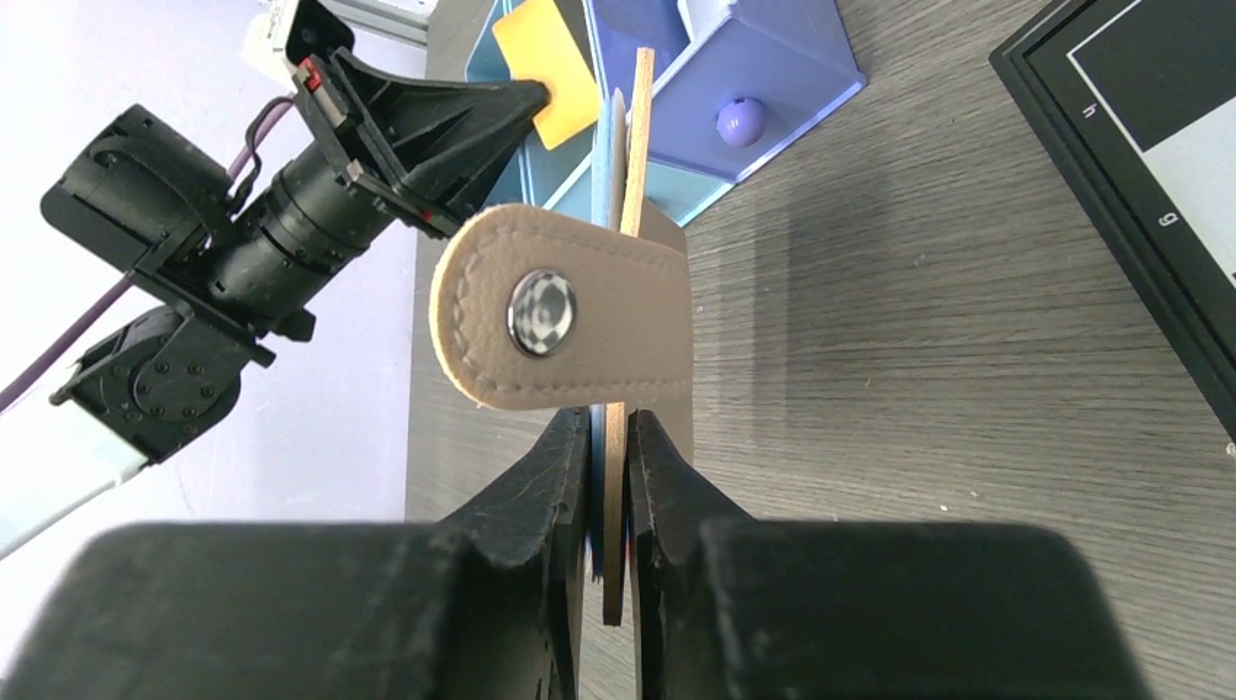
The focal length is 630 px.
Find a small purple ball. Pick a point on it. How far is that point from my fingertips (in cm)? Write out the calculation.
Where the fingertips would meet: pixel (608, 423), depth ~ 14.9 cm
Small purple ball: pixel (739, 120), depth ~ 24.4 cm
Forward = object depth - fingertip depth = 24.4 - 14.9 = 9.5 cm
Right of the fingertips ~ 4.9 cm
Down from the fingertips ~ -10.7 cm
Distance = sqrt(forward**2 + right**2 + down**2) = sqrt(9.5**2 + 4.9**2 + (-10.7)**2) = 15.1 cm
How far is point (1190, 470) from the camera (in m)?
0.159
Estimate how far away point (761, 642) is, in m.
0.032
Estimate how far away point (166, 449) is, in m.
0.330
